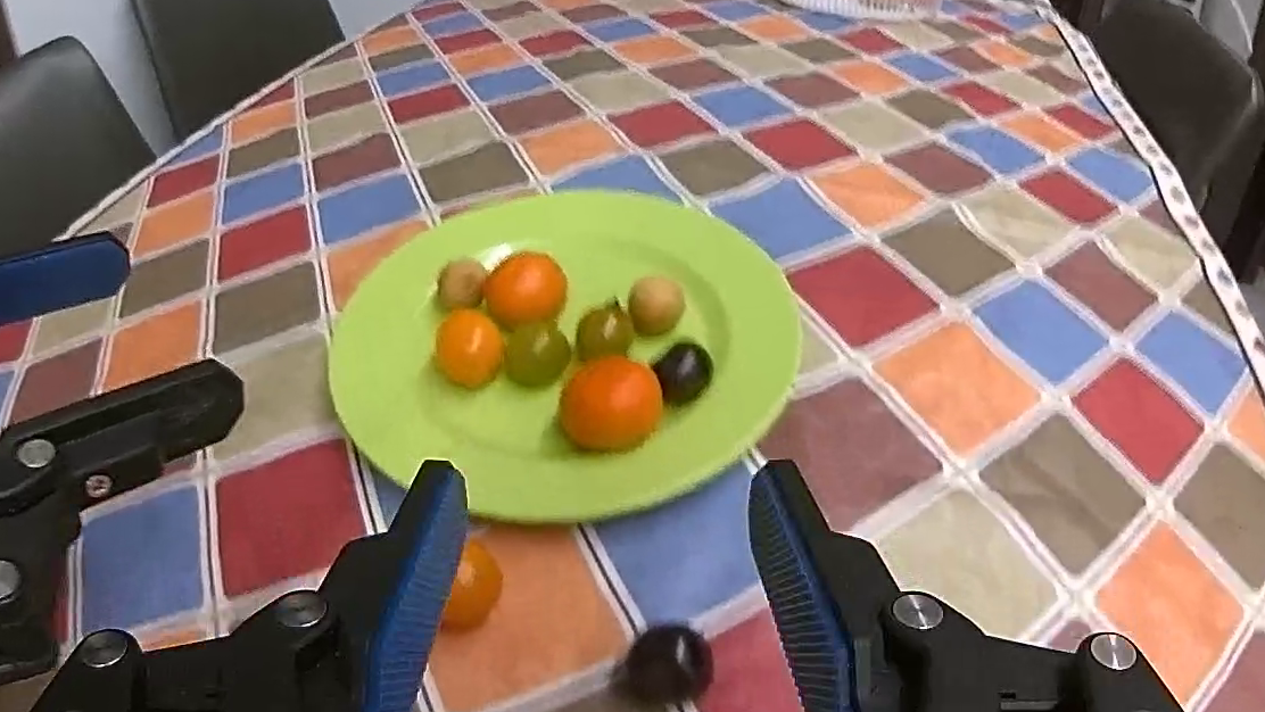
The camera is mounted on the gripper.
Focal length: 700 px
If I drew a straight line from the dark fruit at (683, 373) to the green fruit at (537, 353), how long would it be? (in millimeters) 63
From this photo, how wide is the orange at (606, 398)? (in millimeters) 40
